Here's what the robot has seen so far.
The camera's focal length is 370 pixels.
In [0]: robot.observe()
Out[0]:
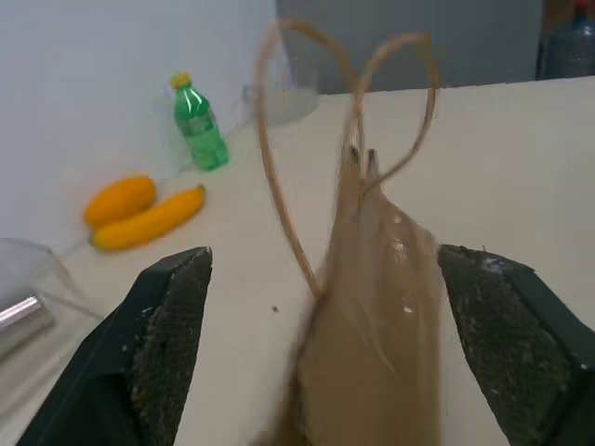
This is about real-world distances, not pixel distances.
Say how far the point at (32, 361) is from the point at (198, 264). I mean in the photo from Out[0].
It's about 38.1 cm.
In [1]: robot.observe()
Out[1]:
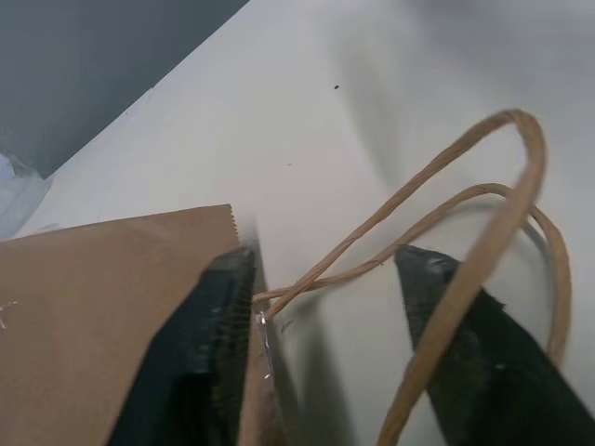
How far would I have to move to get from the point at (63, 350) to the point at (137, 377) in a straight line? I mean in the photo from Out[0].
Around 38.0 cm, point to point.
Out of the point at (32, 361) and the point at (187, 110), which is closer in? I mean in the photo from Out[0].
Should be the point at (32, 361).
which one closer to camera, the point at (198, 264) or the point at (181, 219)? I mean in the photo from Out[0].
The point at (198, 264).
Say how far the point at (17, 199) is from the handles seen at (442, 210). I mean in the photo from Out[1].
Roughly 67.8 cm in a straight line.
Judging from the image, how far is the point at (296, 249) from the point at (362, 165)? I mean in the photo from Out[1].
Looks like 4.7 cm.
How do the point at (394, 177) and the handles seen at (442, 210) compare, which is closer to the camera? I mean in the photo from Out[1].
The handles seen at (442, 210) are nearer.
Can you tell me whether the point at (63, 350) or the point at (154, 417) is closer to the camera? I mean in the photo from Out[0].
The point at (154, 417) is in front.
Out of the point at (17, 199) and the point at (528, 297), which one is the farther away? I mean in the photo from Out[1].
That would be the point at (17, 199).
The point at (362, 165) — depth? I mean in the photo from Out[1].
Looks like 16.2 cm.
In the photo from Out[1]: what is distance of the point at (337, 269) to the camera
I'd estimate 13.6 cm.
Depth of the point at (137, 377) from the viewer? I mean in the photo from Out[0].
I'd say 6.1 cm.
